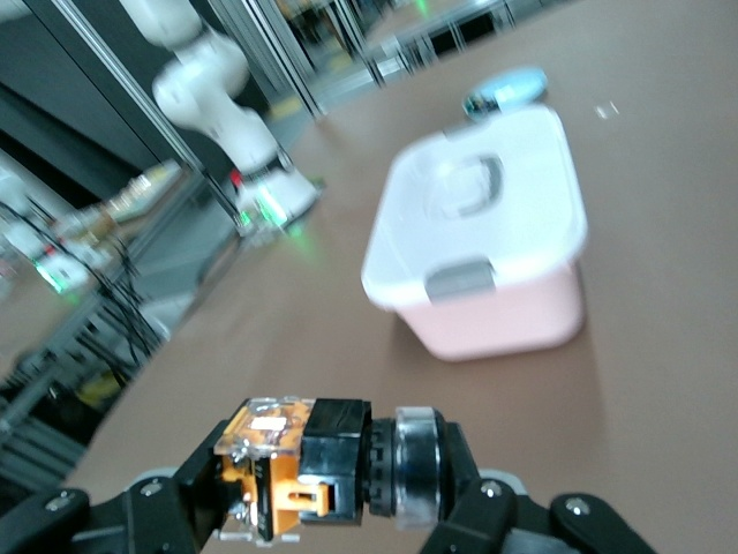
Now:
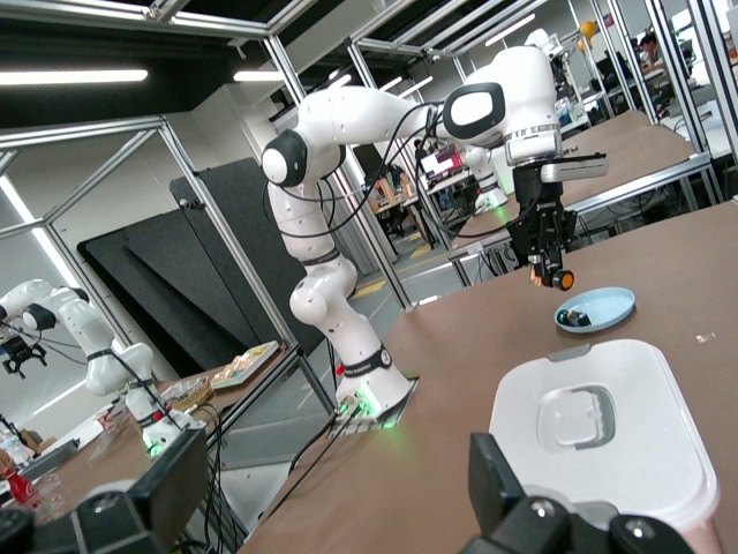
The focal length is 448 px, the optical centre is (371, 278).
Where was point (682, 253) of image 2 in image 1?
[600, 29]
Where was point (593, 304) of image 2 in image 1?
[503, 87]
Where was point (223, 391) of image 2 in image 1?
[127, 223]
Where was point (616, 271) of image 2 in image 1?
[532, 55]
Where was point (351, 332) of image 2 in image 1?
[238, 134]
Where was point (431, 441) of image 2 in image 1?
[335, 240]
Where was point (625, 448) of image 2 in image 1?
[507, 207]
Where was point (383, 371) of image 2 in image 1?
[284, 177]
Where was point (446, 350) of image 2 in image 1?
[354, 152]
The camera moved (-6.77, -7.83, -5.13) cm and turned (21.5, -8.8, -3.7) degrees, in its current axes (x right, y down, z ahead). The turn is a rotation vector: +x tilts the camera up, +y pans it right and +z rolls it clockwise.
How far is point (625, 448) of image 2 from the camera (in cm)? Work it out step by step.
Match in image 1: (507, 207)
Lens distortion: small
With the camera's turn undone = (507, 207) rotated by (-21.5, 8.8, 3.7) degrees = (589, 391)
Parallax in y = 391 - 448 = -57 px
Pixels from centre = 391 - 278 = 113 px
Depth = (focal length · move down - pixels from centre · move ahead) / parallax = (448 · (-7.83) - 113 · (-5.13)) / (-57) = (-3507.84 - (-579.69)) / (-57) = -2928.15 / (-57) = 51.4 cm
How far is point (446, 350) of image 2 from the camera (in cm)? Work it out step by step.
Match in image 1: (354, 152)
Lens distortion: small
With the camera's turn undone = (354, 152) rotated by (-21.5, 8.8, 3.7) degrees = (426, 325)
Parallax in y = 325 - 350 = -25 px
Pixels from centre = 325 - 278 = 47 px
Depth = (focal length · move down - pixels from centre · move ahead) / parallax = (448 · (-7.83) - 47 · (-5.13)) / (-25) = (-3507.84 - (-241.11)) / (-25) = -3266.73 / (-25) = 130.7 cm
